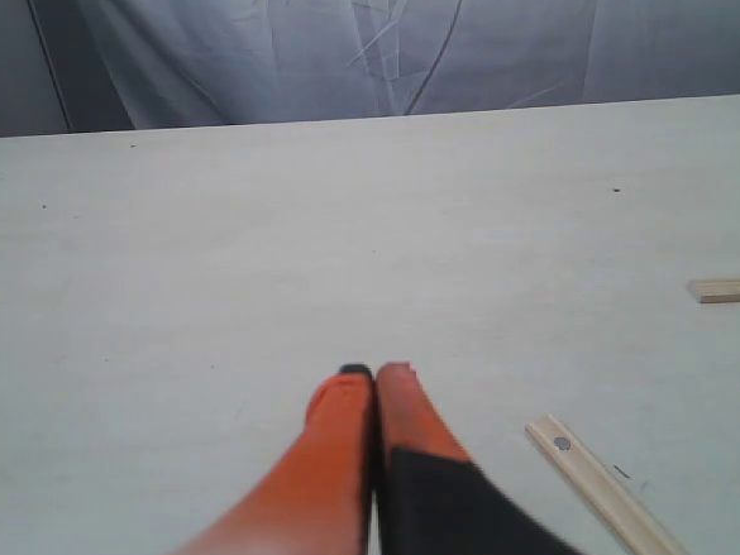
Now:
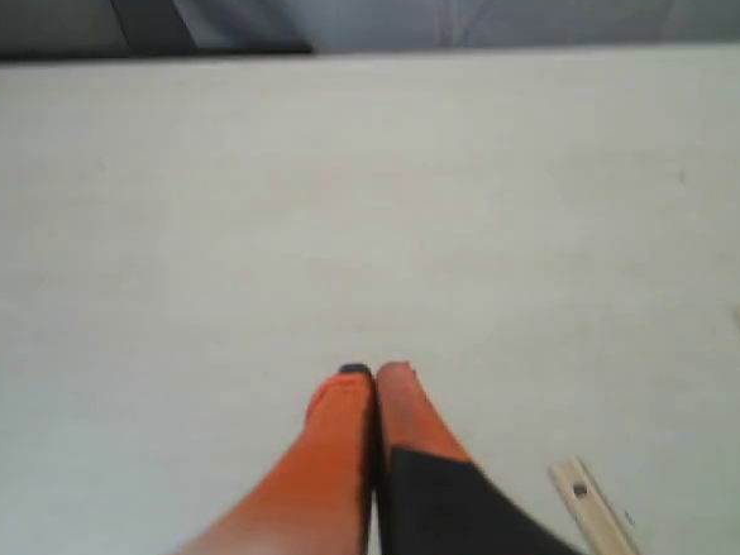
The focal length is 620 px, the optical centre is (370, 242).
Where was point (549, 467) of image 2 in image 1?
[526, 426]
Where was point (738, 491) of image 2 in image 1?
[731, 435]
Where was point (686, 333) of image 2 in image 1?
[646, 307]
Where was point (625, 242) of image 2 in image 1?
[573, 242]
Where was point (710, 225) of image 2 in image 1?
[651, 227]
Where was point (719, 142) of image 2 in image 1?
[645, 172]
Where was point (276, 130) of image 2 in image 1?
[223, 176]
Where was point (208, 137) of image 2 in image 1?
[152, 183]
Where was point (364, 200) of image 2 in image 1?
[313, 222]
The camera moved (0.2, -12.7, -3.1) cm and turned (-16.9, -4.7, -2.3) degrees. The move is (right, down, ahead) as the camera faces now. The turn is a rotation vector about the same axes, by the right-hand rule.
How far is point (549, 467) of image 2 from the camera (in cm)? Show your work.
Same point in image 1: (526, 426)
Lens distortion: small
Corrected for the turn = (526, 426) rotated by (16.9, 4.7, 2.3) degrees = (570, 247)
Shift in y = 247 - 467 = -220 px
Pixels from centre = 247 - 242 = 5 px
Depth = (focal length * move down - pixels from centre * move ahead) / shift = (620 * (-12.7) - 5 * (-3.1)) / (-220) = (-7874 - (-15.5)) / (-220) = -7858.5 / (-220) = 35.7 cm
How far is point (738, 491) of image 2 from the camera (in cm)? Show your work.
Same point in image 1: (731, 435)
Lens distortion: small
Corrected for the turn = (731, 435) rotated by (16.9, 4.7, 2.3) degrees = (778, 266)
Shift in y = 266 - 491 = -225 px
Pixels from centre = 266 - 242 = 24 px
Depth = (focal length * move down - pixels from centre * move ahead) / shift = (620 * (-12.7) - 24 * (-3.1)) / (-225) = (-7874 - (-74.4)) / (-225) = -7799.6 / (-225) = 34.7 cm
